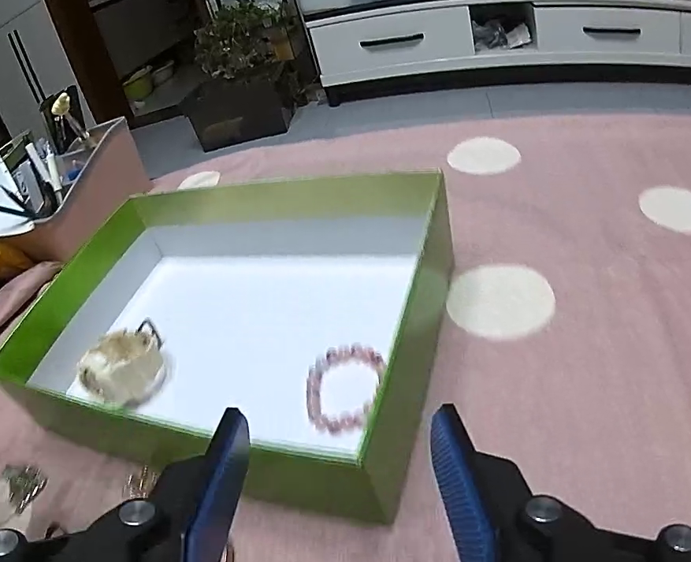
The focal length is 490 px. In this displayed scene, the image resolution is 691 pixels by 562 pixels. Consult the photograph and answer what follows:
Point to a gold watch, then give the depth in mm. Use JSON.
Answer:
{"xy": [126, 371], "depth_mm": 295}

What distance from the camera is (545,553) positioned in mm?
65

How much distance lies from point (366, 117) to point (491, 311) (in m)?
1.569

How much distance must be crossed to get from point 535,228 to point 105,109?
2.776 meters

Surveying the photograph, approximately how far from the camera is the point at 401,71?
1.714 meters

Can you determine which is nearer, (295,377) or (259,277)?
(295,377)

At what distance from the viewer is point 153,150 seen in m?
2.079

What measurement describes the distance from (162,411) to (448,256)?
0.716ft

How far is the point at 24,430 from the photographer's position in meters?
0.313

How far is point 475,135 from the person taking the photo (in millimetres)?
488

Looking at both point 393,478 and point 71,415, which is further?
point 71,415

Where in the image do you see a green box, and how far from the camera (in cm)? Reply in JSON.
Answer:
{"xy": [414, 336], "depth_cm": 23.2}

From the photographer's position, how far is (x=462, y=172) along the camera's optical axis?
44.1 centimetres

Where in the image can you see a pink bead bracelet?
(347, 387)

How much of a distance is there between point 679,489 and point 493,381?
12.4 cm

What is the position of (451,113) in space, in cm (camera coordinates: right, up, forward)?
(37.5, 59.5, 161.8)

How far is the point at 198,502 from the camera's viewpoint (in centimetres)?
7.9

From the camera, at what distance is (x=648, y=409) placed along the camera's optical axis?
8.70 inches

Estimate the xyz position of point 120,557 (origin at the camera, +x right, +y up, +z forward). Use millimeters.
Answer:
(-35, -43, 61)

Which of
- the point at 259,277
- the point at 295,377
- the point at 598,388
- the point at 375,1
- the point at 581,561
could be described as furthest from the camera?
the point at 375,1
